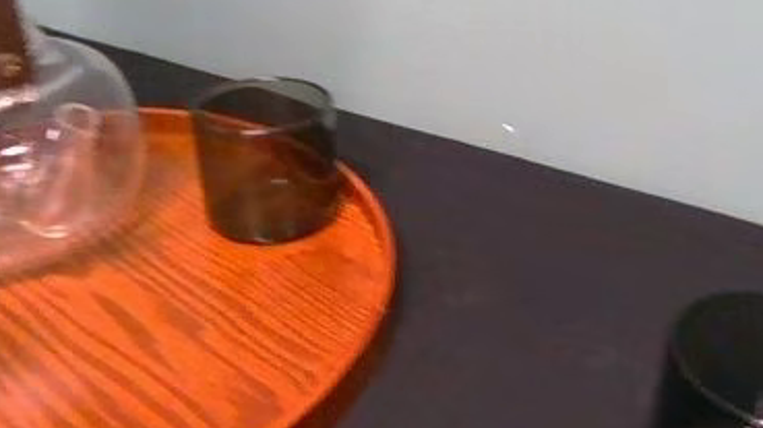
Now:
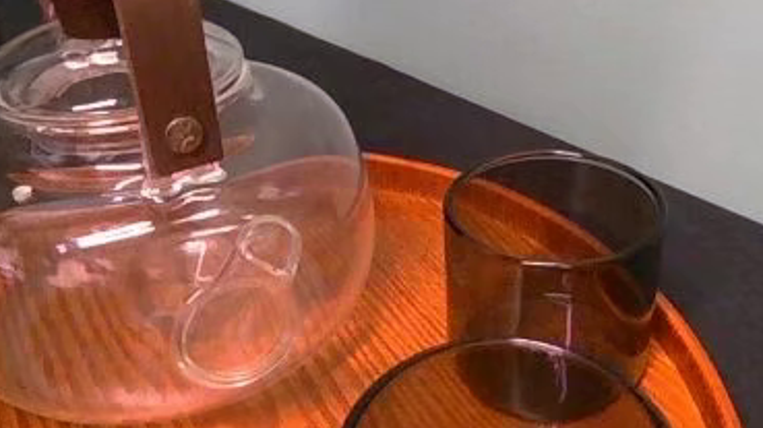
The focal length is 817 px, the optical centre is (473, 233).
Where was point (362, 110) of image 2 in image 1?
[126, 88]
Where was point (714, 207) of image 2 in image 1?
[397, 127]
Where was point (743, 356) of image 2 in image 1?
[407, 203]
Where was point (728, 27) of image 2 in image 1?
out of view
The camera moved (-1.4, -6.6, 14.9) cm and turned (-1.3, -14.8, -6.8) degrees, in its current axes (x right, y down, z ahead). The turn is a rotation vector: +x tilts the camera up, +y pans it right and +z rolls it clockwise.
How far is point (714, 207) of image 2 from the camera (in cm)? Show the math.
Match in image 1: (397, 127)
Lens distortion: small
With the camera's turn undone = (397, 127) rotated by (1.3, 14.8, 6.8) degrees = (624, 111)
Shift in y = 111 - 207 = -96 px
Pixels from centre = 111 - 233 = -122 px
Depth = (focal length × move down - pixels from centre × move ahead) / shift = (817 × (-6.6) - (-122) × 14.9) / (-96) = (-5392.2 - (-1817.8)) / (-96) = -3574.4 / (-96) = 37.2 cm
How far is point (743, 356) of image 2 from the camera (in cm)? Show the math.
Match in image 1: (407, 203)
Lens distortion: small
With the camera's turn undone = (407, 203) rotated by (1.3, 14.8, 6.8) degrees = (625, 189)
Shift in y = 189 - 356 = -167 px
Pixels from centre = 189 - 233 = -44 px
Depth = (focal length × move down - pixels from centre × move ahead) / shift = (817 × (-6.6) - (-44) × 14.9) / (-167) = (-5392.2 - (-655.6)) / (-167) = -4736.6 / (-167) = 28.4 cm
